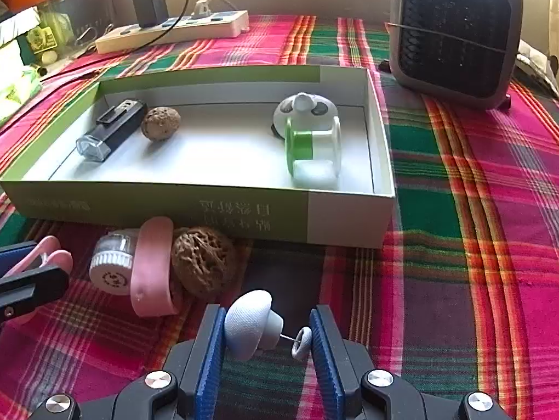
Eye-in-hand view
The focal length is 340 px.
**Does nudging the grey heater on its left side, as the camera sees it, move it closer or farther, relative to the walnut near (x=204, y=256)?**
farther

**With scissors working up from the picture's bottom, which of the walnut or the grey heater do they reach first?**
the walnut

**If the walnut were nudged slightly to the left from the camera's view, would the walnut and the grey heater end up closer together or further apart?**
further apart

